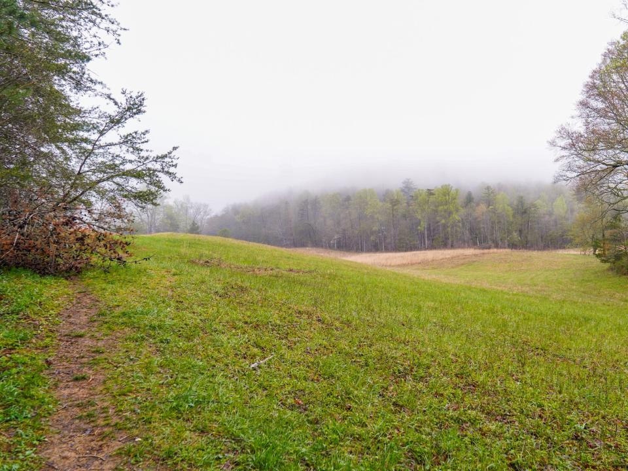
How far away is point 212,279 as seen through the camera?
10.2m

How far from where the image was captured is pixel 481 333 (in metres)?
8.11

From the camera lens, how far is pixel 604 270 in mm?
23859

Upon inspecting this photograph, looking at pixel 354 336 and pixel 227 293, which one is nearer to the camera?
pixel 354 336

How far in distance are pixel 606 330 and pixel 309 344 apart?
34.8ft

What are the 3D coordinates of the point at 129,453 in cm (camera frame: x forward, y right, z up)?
(305, -210, -249)

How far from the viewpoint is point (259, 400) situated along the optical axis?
4.30 meters

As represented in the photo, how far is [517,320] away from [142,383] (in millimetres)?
11409

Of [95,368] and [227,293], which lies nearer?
[95,368]

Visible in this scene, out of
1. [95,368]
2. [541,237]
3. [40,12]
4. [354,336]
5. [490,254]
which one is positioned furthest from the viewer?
[541,237]

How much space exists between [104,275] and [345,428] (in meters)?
8.72

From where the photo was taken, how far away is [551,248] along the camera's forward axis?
61531 millimetres

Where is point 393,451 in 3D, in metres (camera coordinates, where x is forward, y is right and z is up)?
(3.66, 1.08, -2.95)

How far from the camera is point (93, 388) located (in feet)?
13.3

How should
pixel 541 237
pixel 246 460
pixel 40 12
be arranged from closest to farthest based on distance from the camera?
pixel 246 460 < pixel 40 12 < pixel 541 237

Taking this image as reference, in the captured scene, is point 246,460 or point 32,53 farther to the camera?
point 32,53

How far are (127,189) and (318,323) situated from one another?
8.85m

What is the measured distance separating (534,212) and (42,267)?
79.3 meters

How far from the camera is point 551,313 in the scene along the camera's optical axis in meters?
10.9

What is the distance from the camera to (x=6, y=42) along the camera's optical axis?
745cm

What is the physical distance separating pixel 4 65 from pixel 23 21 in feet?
7.48

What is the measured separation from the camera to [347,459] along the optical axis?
11.2 feet

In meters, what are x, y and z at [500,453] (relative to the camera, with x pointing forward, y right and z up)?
(3.80, 2.64, -3.08)
